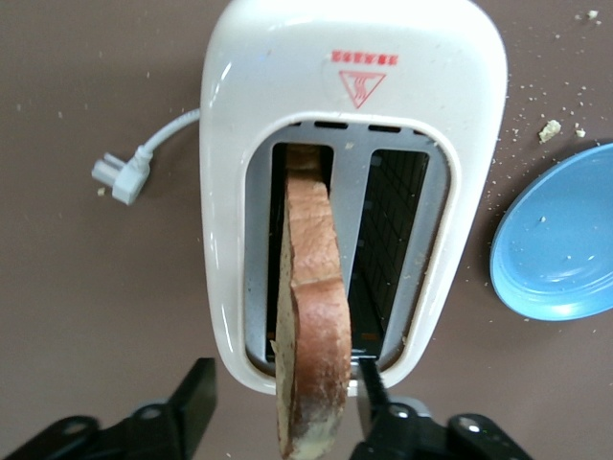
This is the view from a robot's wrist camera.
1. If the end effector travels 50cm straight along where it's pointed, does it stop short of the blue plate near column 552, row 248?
No
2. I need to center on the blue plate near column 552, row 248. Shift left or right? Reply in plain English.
Looks like right.
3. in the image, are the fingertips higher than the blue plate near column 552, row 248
No.
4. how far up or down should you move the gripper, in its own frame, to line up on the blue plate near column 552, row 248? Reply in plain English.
Move the gripper 2.9cm up.
